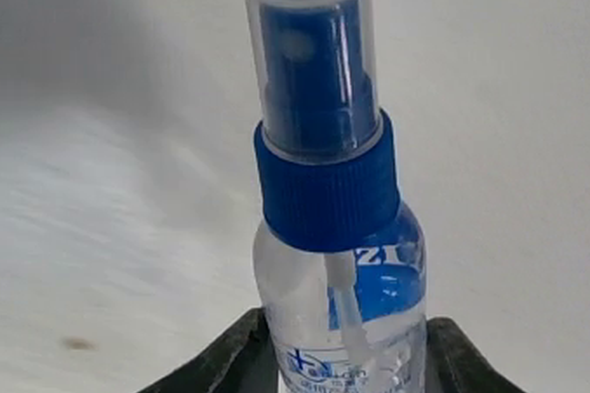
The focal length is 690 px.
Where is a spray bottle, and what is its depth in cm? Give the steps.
Location: (338, 244)
Opposite edges: (257, 238), (420, 233)
Span in pixels = √((420 - 257)² + (238 - 233)²) = 163 px
True span ≈ 2.8 cm
Distance from the camera = focal length · true span / span in pixels = 690 · 2.8 / 163 = 11.9 cm
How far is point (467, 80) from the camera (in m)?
0.218
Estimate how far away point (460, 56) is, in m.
0.210
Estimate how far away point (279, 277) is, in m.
0.117
